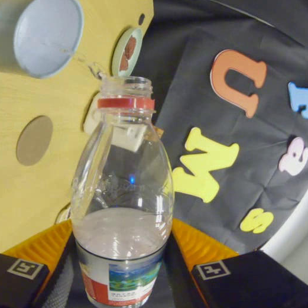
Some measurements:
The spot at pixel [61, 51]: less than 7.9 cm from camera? no
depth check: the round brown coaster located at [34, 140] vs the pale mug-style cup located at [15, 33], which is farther the round brown coaster
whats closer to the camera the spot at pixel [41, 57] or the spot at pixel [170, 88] the spot at pixel [41, 57]
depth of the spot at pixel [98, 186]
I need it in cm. roughly 9.3 cm
